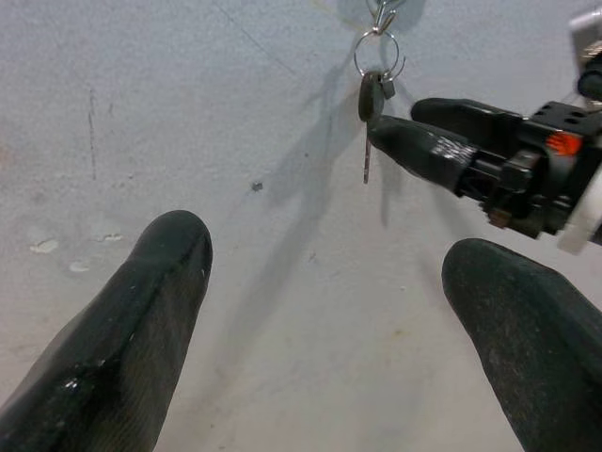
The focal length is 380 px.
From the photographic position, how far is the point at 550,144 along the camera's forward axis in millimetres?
182

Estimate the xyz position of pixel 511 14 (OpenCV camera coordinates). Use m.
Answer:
(0.154, -0.158, 0.287)

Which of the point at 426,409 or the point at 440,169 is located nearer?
the point at 440,169

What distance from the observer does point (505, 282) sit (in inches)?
3.16

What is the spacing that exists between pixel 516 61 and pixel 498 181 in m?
0.177

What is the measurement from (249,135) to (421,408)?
0.411m

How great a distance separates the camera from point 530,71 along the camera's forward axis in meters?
0.312

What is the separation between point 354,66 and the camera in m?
0.267

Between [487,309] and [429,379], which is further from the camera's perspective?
[429,379]

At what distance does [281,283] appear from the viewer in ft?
1.099

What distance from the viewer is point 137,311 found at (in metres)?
0.064

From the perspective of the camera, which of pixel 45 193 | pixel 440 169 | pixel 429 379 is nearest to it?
pixel 440 169

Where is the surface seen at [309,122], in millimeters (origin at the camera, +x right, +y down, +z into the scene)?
(3, -74, 276)

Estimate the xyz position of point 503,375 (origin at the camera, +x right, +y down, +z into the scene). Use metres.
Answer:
(0.040, 0.030, 0.078)

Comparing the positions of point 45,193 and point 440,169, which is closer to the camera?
point 440,169

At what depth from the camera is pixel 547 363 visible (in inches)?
2.62

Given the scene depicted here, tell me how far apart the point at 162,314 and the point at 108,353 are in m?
0.013

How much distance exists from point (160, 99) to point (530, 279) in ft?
0.759

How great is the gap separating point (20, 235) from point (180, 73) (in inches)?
5.94

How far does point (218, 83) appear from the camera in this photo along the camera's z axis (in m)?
0.246

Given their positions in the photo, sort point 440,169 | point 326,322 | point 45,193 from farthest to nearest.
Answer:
point 326,322 → point 45,193 → point 440,169

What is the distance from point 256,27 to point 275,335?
0.845 ft

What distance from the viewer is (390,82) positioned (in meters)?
0.279
